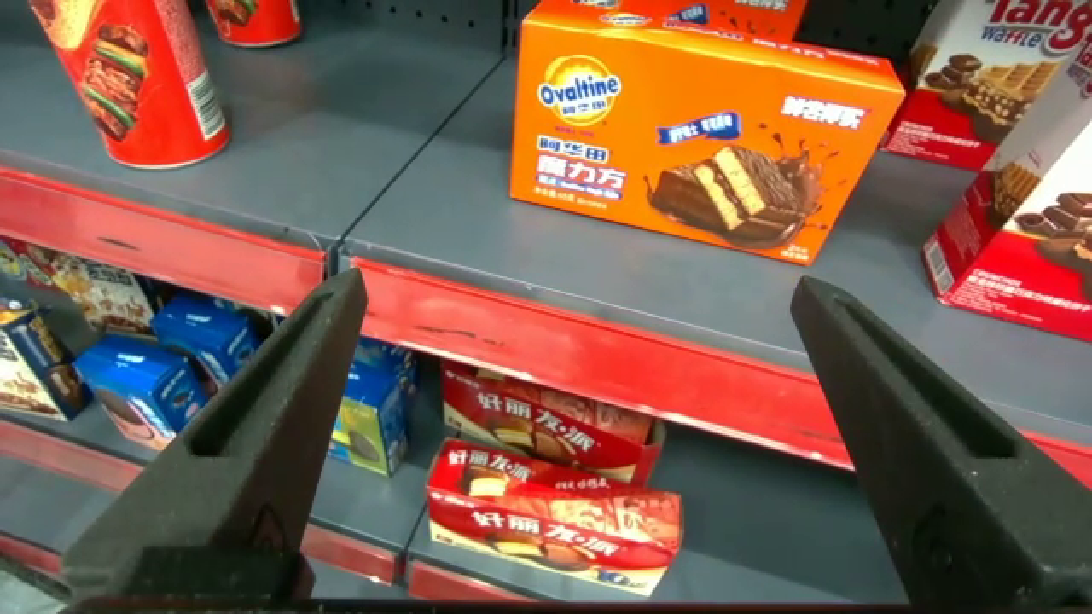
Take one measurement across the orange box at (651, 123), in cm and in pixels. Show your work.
True span ≈ 17.8 cm
Edges: (517, 96), (865, 166)
Span in the image = √((865 - 517)² + (166 - 96)²) = 355 px
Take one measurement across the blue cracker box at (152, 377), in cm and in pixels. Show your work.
True span ≈ 10.0 cm
Edges: (108, 411), (183, 355)
Span in the image = √((183 - 108)² + (411 - 355)²) = 94 px
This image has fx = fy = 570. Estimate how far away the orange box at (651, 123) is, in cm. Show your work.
Depth = focal length × true span / span in the image = 570 × 17.8 / 355 = 28.6 cm
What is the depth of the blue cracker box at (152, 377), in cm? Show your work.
Depth = focal length × true span / span in the image = 570 × 10.0 / 94 = 60.6 cm
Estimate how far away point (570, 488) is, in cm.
54.5
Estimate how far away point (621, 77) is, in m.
0.273
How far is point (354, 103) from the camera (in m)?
0.412
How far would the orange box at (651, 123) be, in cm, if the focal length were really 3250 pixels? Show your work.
Depth = focal length × true span / span in the image = 3250 × 17.8 / 355 = 163.0 cm
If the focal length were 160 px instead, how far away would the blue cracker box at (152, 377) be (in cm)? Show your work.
Depth = focal length × true span / span in the image = 160 × 10.0 / 94 = 17.0 cm
